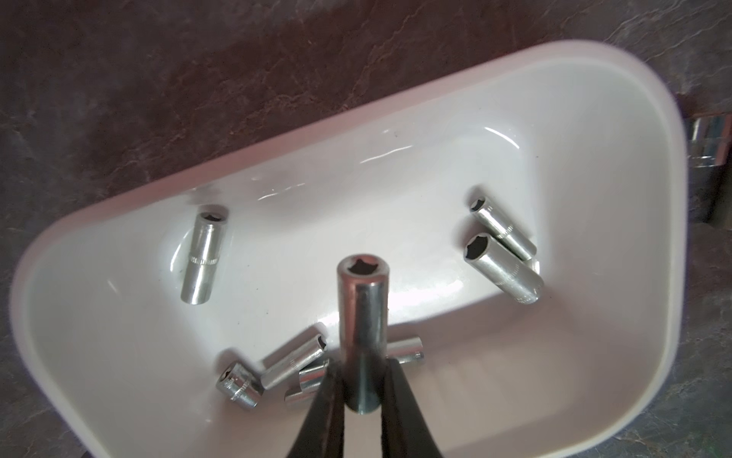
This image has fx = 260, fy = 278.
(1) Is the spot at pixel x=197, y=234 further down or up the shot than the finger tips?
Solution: up
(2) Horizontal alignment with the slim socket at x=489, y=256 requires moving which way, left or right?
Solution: right
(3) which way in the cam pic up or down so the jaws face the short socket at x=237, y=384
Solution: down
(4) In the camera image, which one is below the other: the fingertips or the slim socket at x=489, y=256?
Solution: the fingertips
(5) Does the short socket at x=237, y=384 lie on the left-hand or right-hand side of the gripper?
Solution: left
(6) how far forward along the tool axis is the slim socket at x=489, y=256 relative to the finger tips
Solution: 58 millimeters
